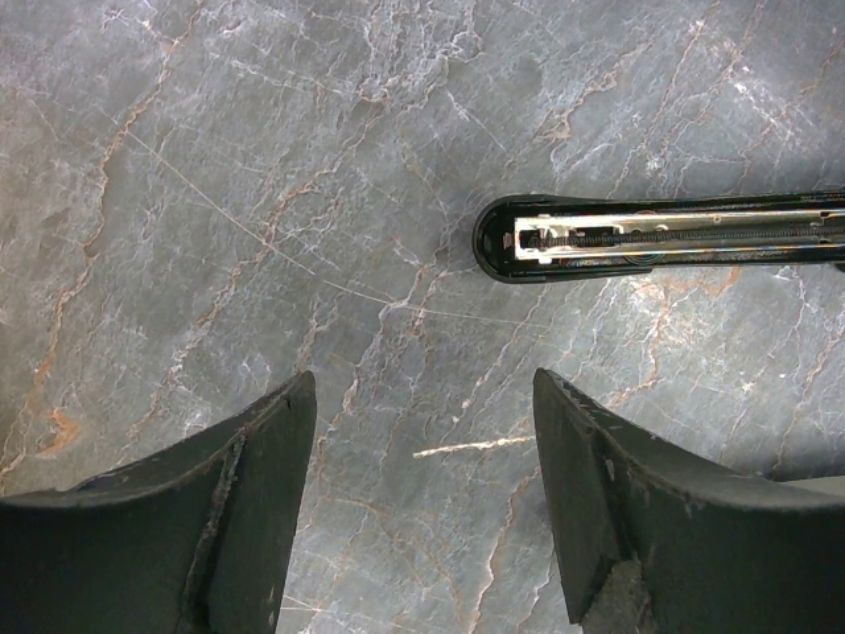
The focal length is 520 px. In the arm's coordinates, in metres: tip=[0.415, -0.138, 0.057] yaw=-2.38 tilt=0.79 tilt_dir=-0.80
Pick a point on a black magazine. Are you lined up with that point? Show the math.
Black magazine: at (634, 241)
Going straight down, the gripper lands at: (425, 361)
Offset right in the picture ≈ 0.072 m
Offset up in the picture ≈ 0.043 m
Picture right, in the arm's axes = (cos(yaw), sin(yaw)) = (cos(-2.38), sin(-2.38)) = (-0.724, -0.690)
Picture up, in the arm's axes = (-sin(yaw), cos(yaw)) = (0.690, -0.724)
Move = offset right × picture right + offset up × picture up = 0.072 × (-0.724, -0.690) + 0.043 × (0.690, -0.724) = (-0.022, -0.081) m
Goal = tip + move = (0.415, -0.138) + (-0.022, -0.081) = (0.393, -0.219) m
Distance to move = √((-0.022)² + (-0.081)²) = 0.084 m
Lined up (within 0.02 m)? 0.084 ≥ 0.02, so no
